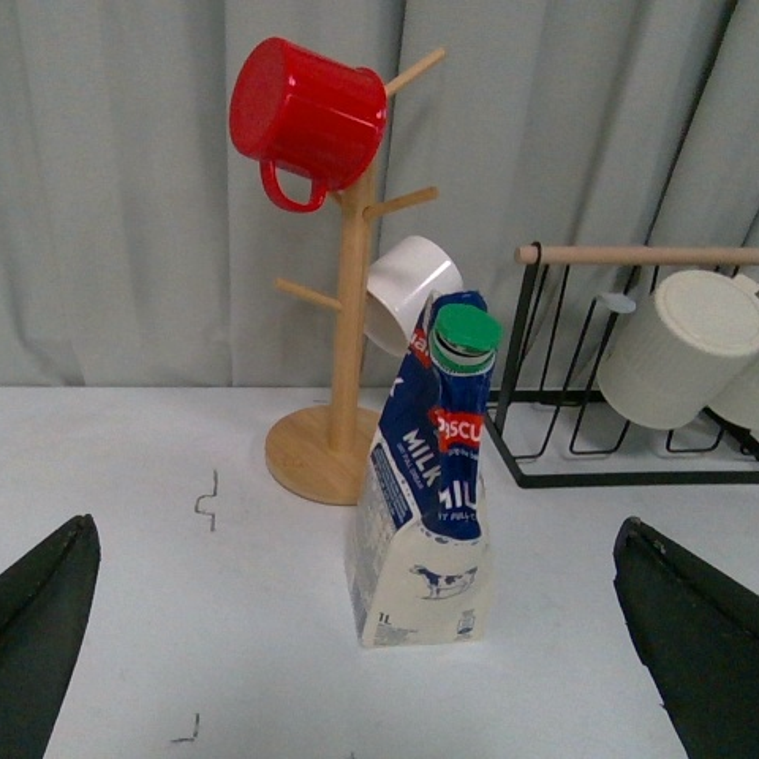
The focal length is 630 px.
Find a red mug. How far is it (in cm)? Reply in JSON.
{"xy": [307, 114], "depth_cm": 34.6}
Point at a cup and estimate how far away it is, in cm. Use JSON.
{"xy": [701, 331], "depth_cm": 41.0}
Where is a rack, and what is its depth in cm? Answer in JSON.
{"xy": [543, 427], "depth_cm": 57.6}
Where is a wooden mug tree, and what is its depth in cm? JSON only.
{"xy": [317, 446], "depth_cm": 52.6}
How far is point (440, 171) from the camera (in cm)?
48.3
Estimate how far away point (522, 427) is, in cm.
57.6
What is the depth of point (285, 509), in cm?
48.1
